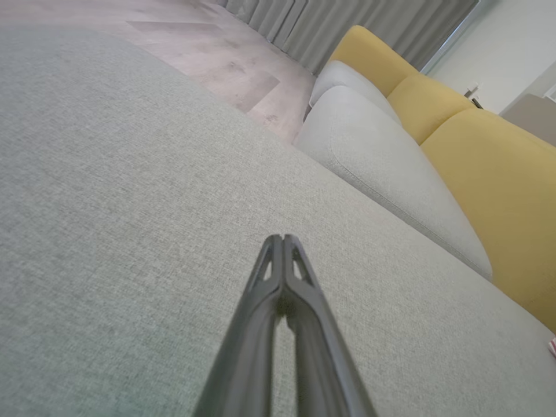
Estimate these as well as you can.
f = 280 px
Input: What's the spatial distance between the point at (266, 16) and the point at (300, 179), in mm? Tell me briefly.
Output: From the point at (266, 16) to the point at (300, 179) it is 3542mm.
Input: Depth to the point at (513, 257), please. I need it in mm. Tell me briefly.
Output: The camera is separated from the point at (513, 257) by 738mm.
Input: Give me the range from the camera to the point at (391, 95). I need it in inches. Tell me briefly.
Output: The distance between the lens and the point at (391, 95) is 97.4in.
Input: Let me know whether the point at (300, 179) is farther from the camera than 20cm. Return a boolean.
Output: true
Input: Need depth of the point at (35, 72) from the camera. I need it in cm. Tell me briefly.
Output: From the lens, the point at (35, 72) is about 21.4cm away.
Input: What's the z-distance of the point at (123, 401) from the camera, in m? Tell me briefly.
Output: From the viewpoint of this photo, the point at (123, 401) is 0.106m away.
